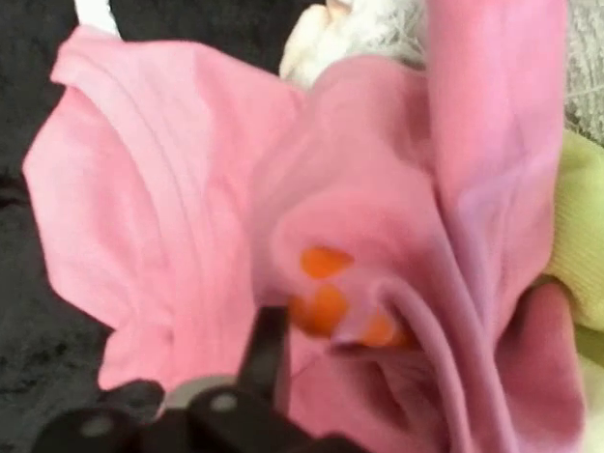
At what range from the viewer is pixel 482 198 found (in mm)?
175

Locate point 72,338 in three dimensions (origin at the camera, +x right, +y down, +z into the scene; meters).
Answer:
(-0.106, 0.052, 0.337)

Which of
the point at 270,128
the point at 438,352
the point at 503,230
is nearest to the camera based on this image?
the point at 438,352

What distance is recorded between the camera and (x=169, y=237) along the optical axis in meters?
0.267

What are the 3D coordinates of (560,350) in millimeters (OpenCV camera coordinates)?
(74, 36, 199)

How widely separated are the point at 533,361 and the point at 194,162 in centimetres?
14.1

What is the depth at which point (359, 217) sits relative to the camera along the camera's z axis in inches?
6.74

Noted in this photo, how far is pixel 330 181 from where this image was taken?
180mm

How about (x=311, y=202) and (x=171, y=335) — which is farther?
(x=171, y=335)

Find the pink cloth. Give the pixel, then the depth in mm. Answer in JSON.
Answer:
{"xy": [355, 153], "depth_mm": 184}

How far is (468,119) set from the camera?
172mm

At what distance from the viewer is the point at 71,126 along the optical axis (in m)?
0.283

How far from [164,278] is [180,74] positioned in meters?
0.078

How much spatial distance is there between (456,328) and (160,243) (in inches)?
5.49

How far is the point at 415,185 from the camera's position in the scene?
0.575 feet

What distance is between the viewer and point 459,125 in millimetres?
173

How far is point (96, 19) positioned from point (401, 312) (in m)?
0.209

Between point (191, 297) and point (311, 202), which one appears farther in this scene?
point (191, 297)
